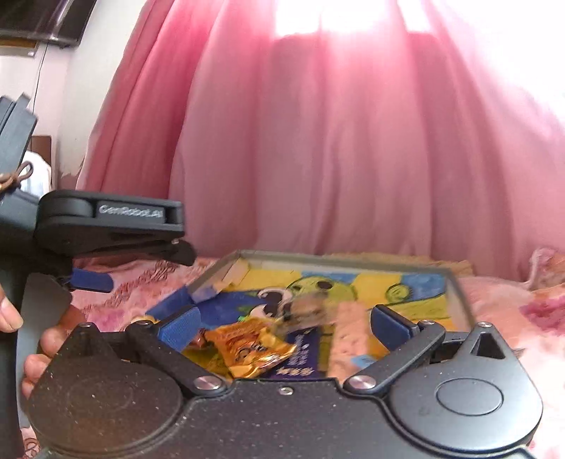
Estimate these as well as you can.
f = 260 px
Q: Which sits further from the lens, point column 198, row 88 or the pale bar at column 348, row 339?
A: point column 198, row 88
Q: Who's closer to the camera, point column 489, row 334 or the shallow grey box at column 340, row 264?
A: point column 489, row 334
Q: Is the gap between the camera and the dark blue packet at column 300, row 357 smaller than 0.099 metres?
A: No.
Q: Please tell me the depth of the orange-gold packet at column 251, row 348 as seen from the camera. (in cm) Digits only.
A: 21.8
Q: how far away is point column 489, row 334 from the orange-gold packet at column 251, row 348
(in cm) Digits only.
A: 19.1
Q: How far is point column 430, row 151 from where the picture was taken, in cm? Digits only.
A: 44.0
